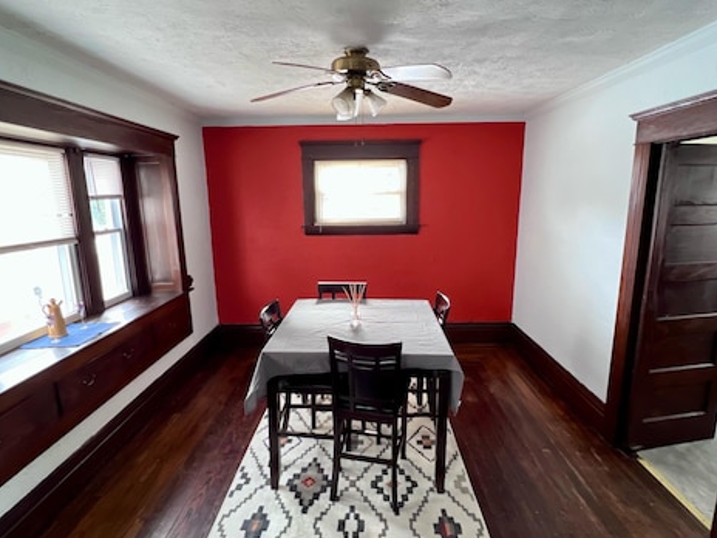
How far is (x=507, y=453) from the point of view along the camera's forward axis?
258 cm

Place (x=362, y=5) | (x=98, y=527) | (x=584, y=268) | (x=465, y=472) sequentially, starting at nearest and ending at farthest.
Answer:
(x=362, y=5)
(x=98, y=527)
(x=465, y=472)
(x=584, y=268)

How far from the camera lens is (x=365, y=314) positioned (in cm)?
291

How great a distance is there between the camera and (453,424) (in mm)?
2899

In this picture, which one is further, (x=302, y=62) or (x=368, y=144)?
(x=368, y=144)

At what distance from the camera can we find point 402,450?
257cm

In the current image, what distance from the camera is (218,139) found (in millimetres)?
4064

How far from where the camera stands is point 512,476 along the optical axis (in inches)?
93.3

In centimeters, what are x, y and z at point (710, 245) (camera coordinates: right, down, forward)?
(224, -15, 238)

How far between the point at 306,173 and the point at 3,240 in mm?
2598

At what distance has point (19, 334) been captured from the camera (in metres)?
2.30

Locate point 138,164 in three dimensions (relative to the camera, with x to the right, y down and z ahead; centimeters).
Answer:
(-199, -94, 336)

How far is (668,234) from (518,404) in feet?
5.64

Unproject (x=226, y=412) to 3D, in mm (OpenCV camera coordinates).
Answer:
(-1104, 1198, 3086)

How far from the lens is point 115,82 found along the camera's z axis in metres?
2.66

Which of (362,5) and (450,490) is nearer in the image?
(362,5)

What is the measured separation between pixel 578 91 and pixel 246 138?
3163mm

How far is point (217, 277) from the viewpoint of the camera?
4398mm

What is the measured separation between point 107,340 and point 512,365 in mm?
3635

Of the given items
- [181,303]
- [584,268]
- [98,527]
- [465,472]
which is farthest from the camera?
[181,303]

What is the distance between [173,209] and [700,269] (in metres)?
4.05

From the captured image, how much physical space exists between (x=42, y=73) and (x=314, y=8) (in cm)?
162
